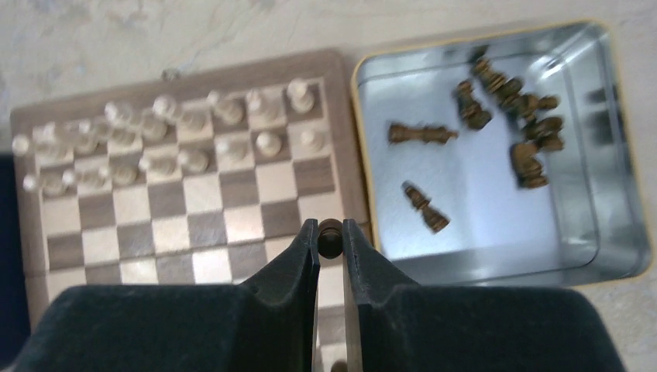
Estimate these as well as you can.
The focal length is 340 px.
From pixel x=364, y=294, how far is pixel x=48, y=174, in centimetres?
32.7
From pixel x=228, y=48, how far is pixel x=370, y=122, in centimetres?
14.6
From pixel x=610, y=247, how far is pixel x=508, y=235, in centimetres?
7.2
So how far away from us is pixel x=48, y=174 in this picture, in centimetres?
28.0
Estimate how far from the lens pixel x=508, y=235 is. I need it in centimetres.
27.9
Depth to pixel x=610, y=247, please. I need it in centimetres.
25.7
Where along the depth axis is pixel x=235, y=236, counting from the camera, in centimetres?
27.0
